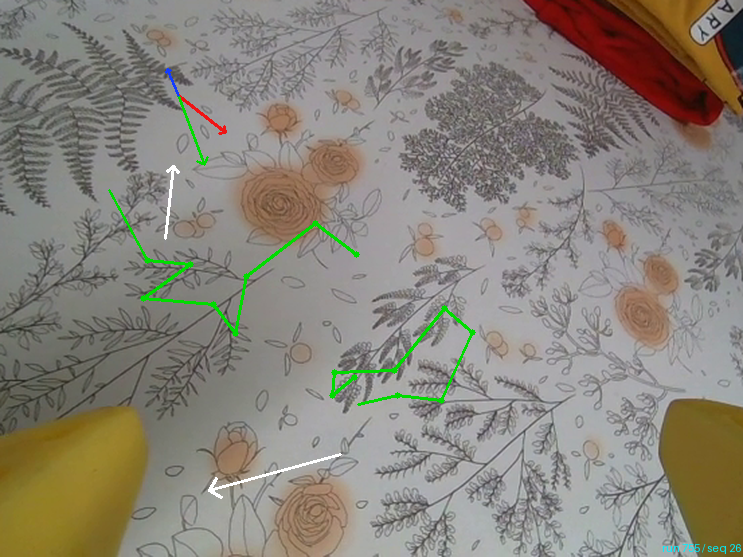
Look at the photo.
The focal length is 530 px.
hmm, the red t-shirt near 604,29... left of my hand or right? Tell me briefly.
Easy: right.
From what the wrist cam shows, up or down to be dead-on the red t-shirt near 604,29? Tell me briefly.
The answer is up.
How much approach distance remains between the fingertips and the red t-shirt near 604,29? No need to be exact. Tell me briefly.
Close to 40 centimeters.
